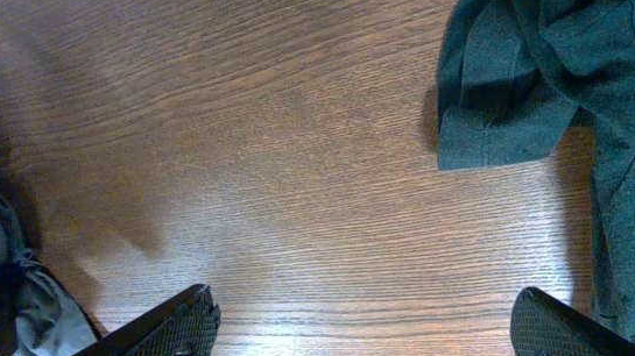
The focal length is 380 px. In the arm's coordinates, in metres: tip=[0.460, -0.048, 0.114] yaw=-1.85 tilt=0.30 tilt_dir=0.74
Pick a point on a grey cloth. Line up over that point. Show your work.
Grey cloth: pixel (53, 327)
Where the gripper would land: (421, 173)
Gap right in the picture ~ -0.280 m
Gap up in the picture ~ -0.145 m
Picture right, in the arm's axes = (cos(yaw), sin(yaw)) = (cos(-1.85), sin(-1.85)) = (-0.276, -0.961)
Picture up, in the arm's axes = (-sin(yaw), cos(yaw)) = (0.961, -0.276)
Move = gap right * picture right + gap up * picture up = -0.280 * (-0.276, -0.961) + (-0.145) * (0.961, -0.276) = (-0.062, 0.309) m
Target = tip + move = (0.460, -0.048) + (-0.062, 0.309) = (0.398, 0.261) m
Length of the move = sqrt((-0.062)**2 + 0.309**2) = 0.315 m
Already lined up (within 0.02 m)? 0.315 >= 0.02, so no
